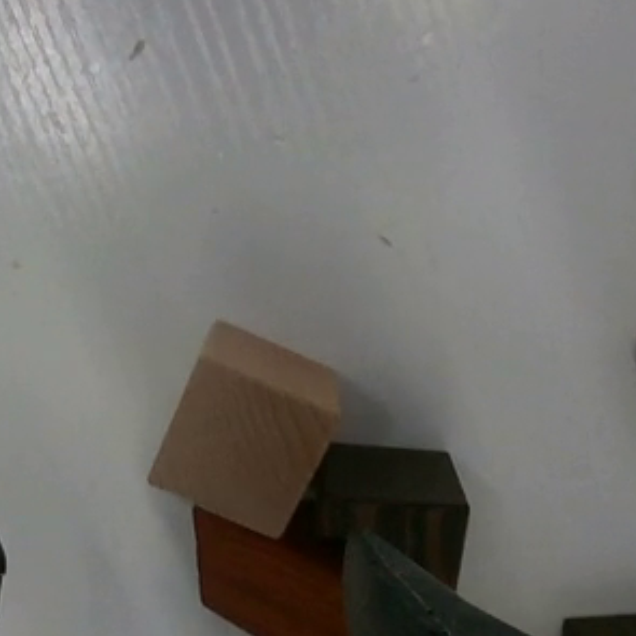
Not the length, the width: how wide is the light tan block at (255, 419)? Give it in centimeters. approximately 3.0cm
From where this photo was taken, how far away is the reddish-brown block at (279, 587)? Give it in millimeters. approximately 186mm
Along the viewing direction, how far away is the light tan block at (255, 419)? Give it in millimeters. approximately 165mm
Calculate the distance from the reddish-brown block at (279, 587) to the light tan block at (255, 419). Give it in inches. approximately 1.7in
